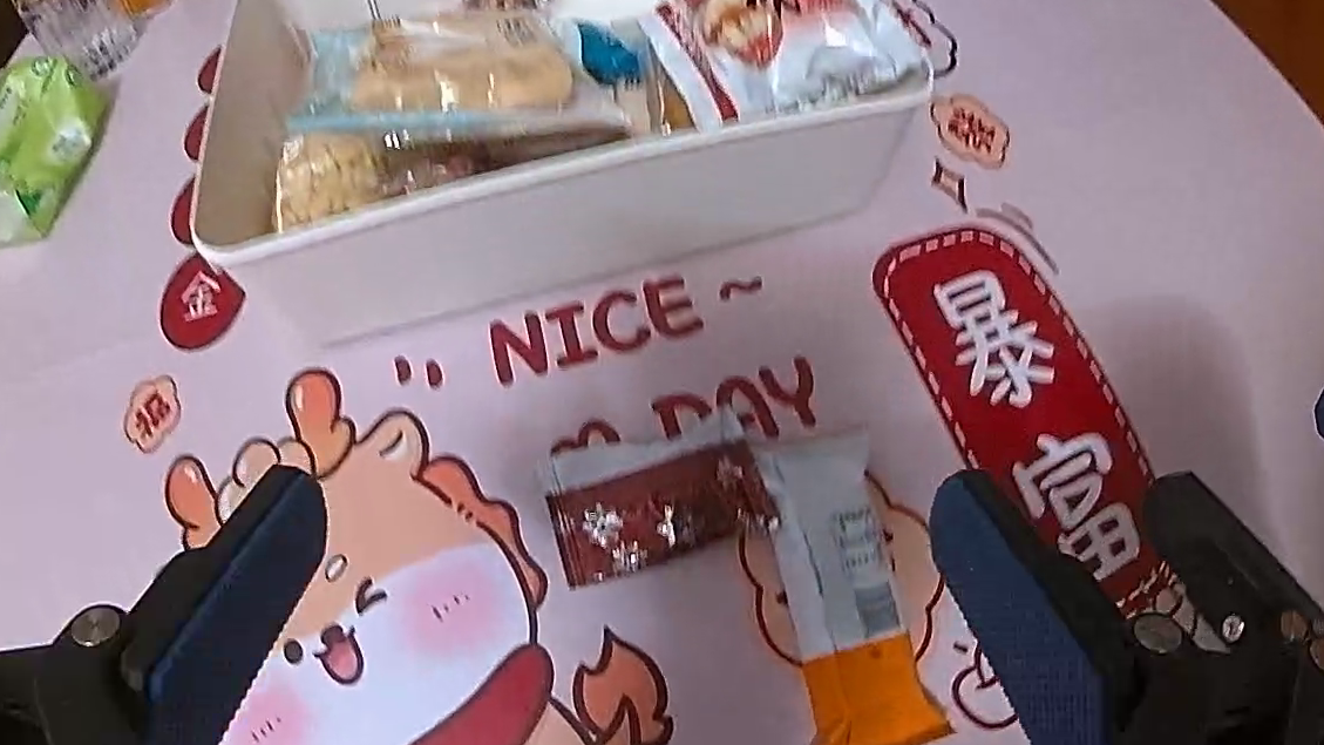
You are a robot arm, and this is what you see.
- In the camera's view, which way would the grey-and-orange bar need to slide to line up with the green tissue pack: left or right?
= left
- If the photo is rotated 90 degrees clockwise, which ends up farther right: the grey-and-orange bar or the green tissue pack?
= the green tissue pack
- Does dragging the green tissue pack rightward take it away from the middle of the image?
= no
